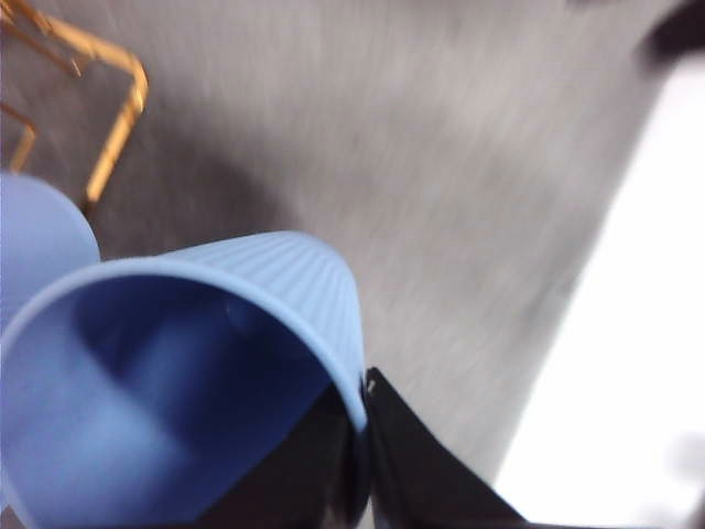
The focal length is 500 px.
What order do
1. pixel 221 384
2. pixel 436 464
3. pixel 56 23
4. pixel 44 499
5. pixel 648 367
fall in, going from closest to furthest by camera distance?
pixel 436 464
pixel 44 499
pixel 221 384
pixel 56 23
pixel 648 367

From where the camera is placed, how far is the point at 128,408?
0.440ft

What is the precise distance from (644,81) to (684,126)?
1.41 inches

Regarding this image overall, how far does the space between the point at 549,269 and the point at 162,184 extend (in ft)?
0.728

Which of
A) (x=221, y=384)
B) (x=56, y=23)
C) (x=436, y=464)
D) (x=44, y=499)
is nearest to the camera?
(x=436, y=464)

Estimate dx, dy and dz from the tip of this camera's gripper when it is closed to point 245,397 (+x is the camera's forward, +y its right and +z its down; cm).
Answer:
(5.0, -4.1, 1.6)

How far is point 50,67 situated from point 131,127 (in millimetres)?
50

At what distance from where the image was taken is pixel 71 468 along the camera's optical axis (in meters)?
0.111

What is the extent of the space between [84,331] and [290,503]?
7.5 cm

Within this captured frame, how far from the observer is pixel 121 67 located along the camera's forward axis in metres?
0.267

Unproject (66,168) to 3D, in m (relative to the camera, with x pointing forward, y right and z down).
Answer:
(0.264, -0.154, -0.051)

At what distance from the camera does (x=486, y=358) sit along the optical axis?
0.289m

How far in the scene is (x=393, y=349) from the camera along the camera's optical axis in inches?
11.19

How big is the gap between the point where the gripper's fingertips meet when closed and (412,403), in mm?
173

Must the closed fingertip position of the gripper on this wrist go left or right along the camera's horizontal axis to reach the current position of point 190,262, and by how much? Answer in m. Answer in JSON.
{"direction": "left", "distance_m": 0.031}

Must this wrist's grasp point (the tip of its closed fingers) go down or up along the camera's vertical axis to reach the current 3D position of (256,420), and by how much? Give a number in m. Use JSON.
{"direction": "down", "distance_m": 0.021}

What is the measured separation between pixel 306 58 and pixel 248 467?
0.220m

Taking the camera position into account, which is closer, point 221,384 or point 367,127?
point 221,384

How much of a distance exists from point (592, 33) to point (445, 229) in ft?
0.470

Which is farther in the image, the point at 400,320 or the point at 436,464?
the point at 400,320

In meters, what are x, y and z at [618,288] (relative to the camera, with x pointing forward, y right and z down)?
(0.294, 0.151, 0.013)

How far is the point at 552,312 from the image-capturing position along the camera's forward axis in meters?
0.291

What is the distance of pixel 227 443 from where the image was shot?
149mm

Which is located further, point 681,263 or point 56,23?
point 681,263

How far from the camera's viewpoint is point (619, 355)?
0.294 meters

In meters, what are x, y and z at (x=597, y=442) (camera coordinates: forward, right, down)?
(0.294, 0.138, 0.104)

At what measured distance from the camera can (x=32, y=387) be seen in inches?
4.13
